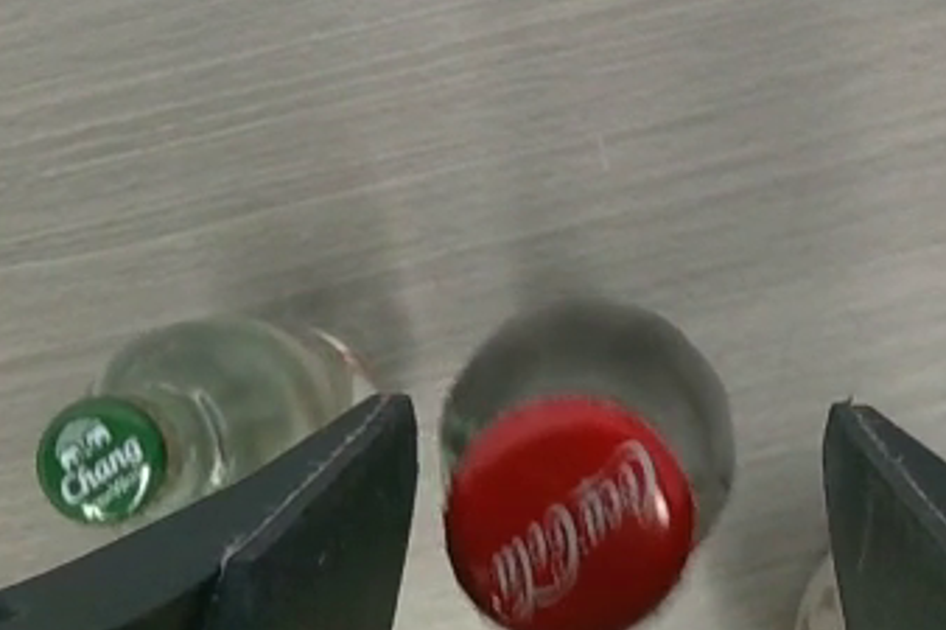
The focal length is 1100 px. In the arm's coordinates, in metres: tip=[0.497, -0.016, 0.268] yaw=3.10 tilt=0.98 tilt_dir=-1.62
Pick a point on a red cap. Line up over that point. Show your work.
Red cap: pixel (566, 502)
Where the gripper would land: (616, 424)
Offset right in the picture ~ -0.005 m
Offset up in the picture ~ -0.008 m
Picture right, in the arm's axes = (cos(yaw), sin(yaw)) = (cos(3.10), sin(3.10)) = (-0.999, 0.042)
Picture up, in the arm's axes = (-sin(yaw), cos(yaw)) = (-0.042, -0.999)
Move = offset right * picture right + offset up * picture up = -0.005 * (-0.999, 0.042) + (-0.008) * (-0.042, -0.999) = (0.005, 0.008) m
New position = tip + move = (0.497, -0.016) + (0.005, 0.008) = (0.502, -0.008) m
Distance to move = sqrt(0.005**2 + 0.008**2) = 0.009 m
Already lined up (within 0.02 m)? 0.009 < 0.02, so yes
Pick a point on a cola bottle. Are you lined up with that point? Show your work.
Cola bottle: pixel (586, 421)
Where the gripper would land: (616, 424)
Offset right in the picture ~ -0.003 m
Offset up in the picture ~ 0.001 m
Picture right, in the arm's axes = (cos(yaw), sin(yaw)) = (cos(3.10), sin(3.10)) = (-0.999, 0.042)
Picture up, in the arm's axes = (-sin(yaw), cos(yaw)) = (-0.042, -0.999)
Move = offset right * picture right + offset up * picture up = -0.003 * (-0.999, 0.042) + 0.001 * (-0.042, -0.999) = (0.003, -0.001) m
New position = tip + move = (0.497, -0.016) + (0.003, -0.001) = (0.500, -0.017) m
Distance to move = sqrt(0.003**2 + (-0.001)**2) = 0.003 m
Lined up (within 0.02 m)? 0.003 < 0.02, so yes
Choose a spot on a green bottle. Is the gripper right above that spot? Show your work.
Green bottle: pixel (205, 399)
Where the gripper would land: (616, 424)
Offset right in the picture ~ -0.095 m
Offset up in the picture ~ 0.004 m
Picture right, in the arm's axes = (cos(yaw), sin(yaw)) = (cos(3.10), sin(3.10)) = (-0.999, 0.042)
Picture up, in the arm's axes = (-sin(yaw), cos(yaw)) = (-0.042, -0.999)
Move = offset right * picture right + offset up * picture up = -0.095 * (-0.999, 0.042) + 0.004 * (-0.042, -0.999) = (0.095, -0.008) m
New position = tip + move = (0.497, -0.016) + (0.095, -0.008) = (0.592, -0.024) m
Distance to move = sqrt(0.095**2 + (-0.008)**2) = 0.095 m
Lined up (within 0.02 m)? 0.095 >= 0.02, so no
